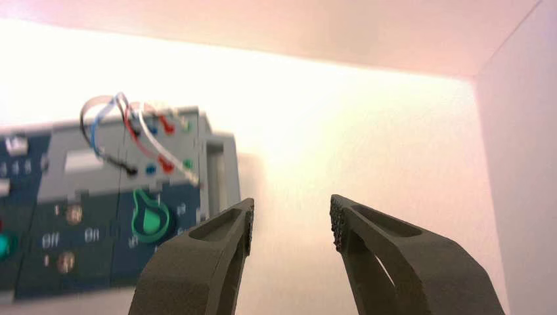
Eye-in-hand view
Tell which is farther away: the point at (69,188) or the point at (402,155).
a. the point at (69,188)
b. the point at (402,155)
b. the point at (402,155)
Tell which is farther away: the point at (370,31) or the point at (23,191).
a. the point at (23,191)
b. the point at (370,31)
b. the point at (370,31)
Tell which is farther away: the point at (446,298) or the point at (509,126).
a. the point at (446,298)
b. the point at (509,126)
b. the point at (509,126)
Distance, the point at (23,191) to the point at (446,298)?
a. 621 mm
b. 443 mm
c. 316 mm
b. 443 mm
